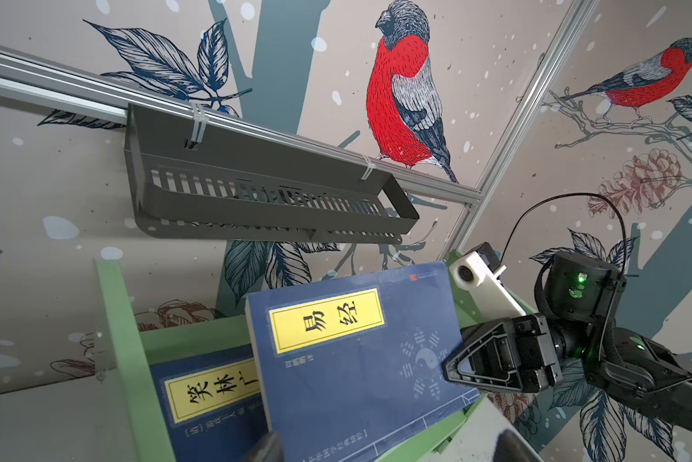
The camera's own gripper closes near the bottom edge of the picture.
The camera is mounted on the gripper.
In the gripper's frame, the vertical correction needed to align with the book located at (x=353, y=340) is 6.9 cm down.
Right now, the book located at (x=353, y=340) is 15.2 cm from the gripper tips.
